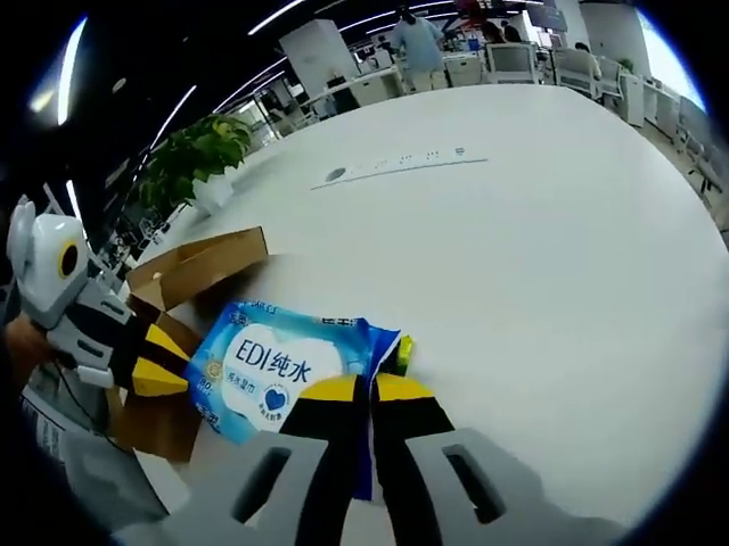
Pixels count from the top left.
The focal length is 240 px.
The range from the camera to the surface at 188,175 is 46.7 cm.
Along the camera's viewing axis, the potted green plant located at 188,165 is 45.8 cm out.
Comparing the surface at 321,190 with the surface at 256,408, the object at greater depth is the surface at 321,190.
